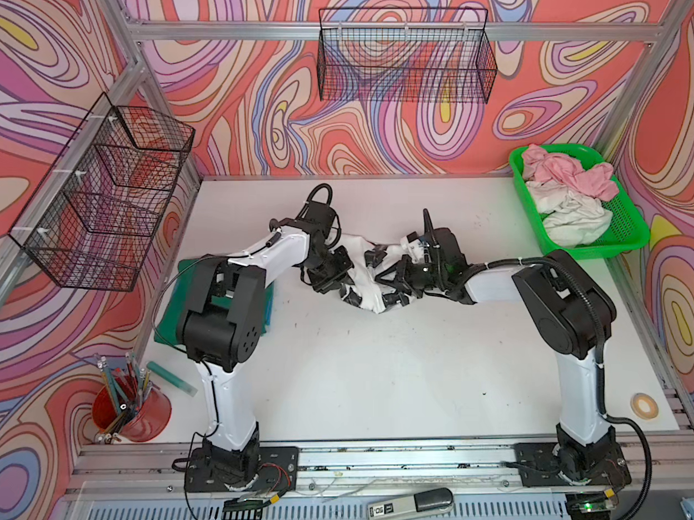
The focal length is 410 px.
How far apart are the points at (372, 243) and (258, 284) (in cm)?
54.5
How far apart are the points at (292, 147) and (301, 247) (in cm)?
57.9
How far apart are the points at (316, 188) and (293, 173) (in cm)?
42.7
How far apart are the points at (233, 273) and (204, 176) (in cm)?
81.6
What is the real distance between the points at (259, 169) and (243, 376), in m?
0.779
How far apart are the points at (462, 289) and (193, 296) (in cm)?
47.2
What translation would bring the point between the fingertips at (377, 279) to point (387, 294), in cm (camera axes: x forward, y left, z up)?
-5.2, -2.2, -2.7
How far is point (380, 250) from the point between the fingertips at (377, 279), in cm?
8.0
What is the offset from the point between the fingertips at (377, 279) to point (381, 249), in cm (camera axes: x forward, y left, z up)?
5.2, -1.0, 6.6
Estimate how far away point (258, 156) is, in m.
1.225
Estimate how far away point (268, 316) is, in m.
0.934
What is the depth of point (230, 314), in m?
0.520
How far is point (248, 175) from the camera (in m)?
1.275
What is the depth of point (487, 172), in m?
1.290
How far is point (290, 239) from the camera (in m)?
0.676
